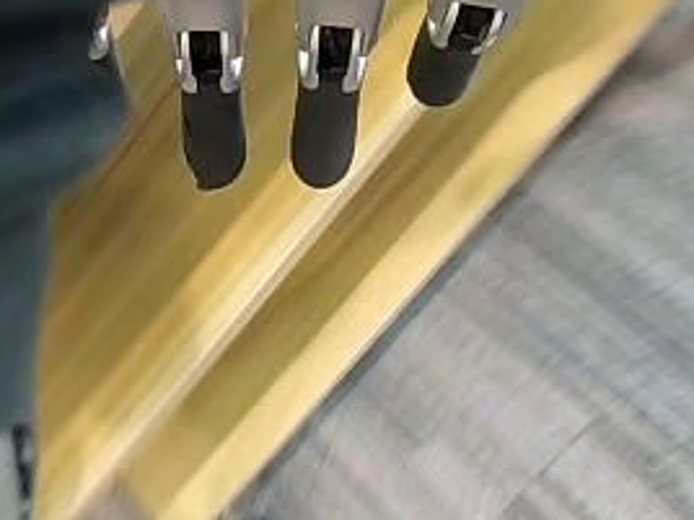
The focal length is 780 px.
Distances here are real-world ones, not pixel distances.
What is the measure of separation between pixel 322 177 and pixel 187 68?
0.163ft

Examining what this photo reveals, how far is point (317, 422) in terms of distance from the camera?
2.061 feet

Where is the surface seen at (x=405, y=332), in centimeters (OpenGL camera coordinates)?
(4.3, -5.4, -61.4)

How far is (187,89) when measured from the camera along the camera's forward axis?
0.156 metres

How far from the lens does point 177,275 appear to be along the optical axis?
34.7 centimetres

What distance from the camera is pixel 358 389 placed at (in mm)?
620

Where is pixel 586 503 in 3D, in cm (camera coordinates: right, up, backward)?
(15.9, -16.2, -55.7)

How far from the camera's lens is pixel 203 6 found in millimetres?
127

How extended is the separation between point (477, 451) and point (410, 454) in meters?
0.050

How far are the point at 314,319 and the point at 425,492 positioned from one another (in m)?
0.163

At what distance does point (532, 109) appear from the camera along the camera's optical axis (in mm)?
503

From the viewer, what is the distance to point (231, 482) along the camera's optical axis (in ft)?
1.782

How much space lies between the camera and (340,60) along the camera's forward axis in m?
0.153

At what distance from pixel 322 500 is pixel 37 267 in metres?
0.589

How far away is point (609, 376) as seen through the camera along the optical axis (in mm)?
562

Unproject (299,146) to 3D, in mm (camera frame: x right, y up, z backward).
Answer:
(-11, 27, -182)

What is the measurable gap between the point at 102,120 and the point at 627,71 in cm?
58.5
